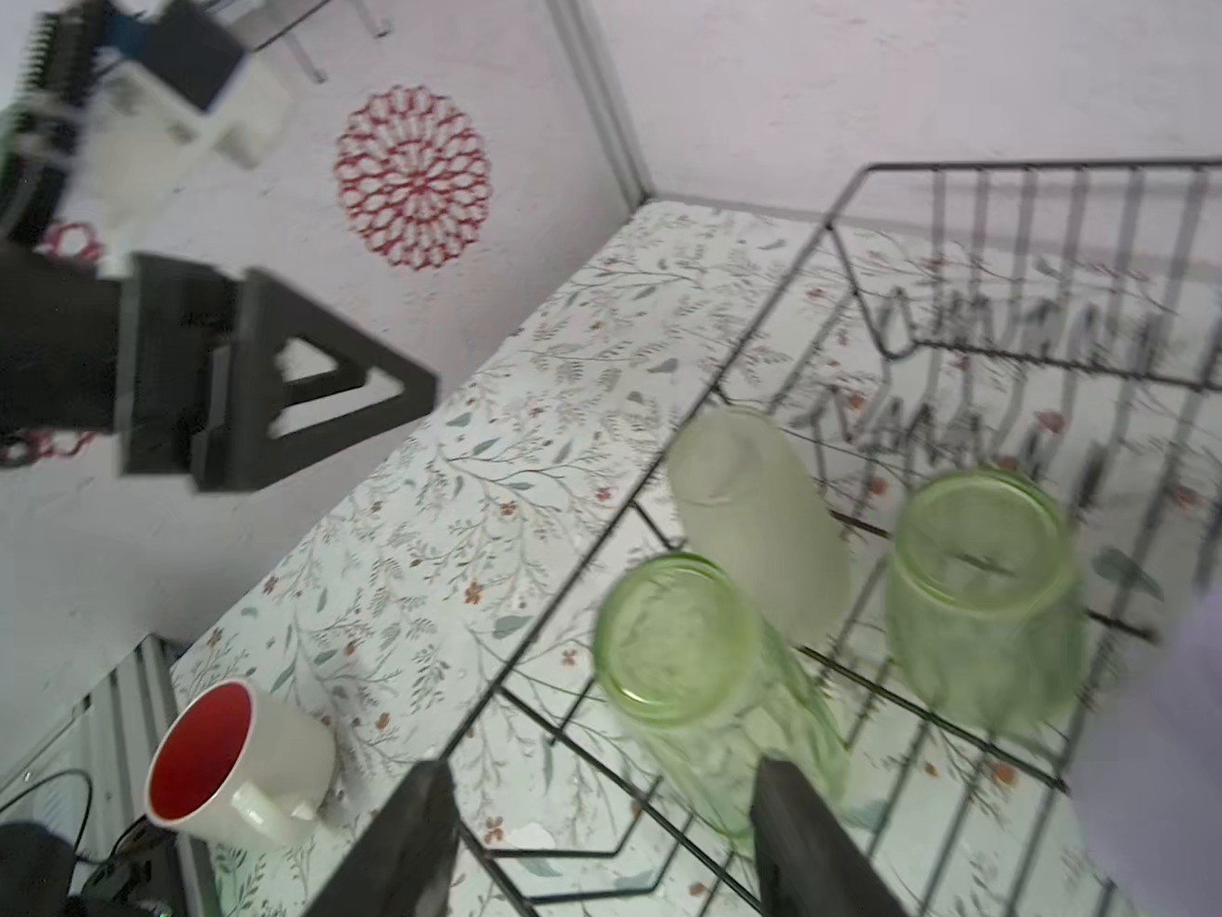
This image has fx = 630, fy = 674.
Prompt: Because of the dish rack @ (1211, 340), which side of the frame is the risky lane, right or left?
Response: right

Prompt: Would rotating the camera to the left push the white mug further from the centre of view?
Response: no

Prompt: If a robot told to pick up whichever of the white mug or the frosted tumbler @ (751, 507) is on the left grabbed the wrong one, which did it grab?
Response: the frosted tumbler

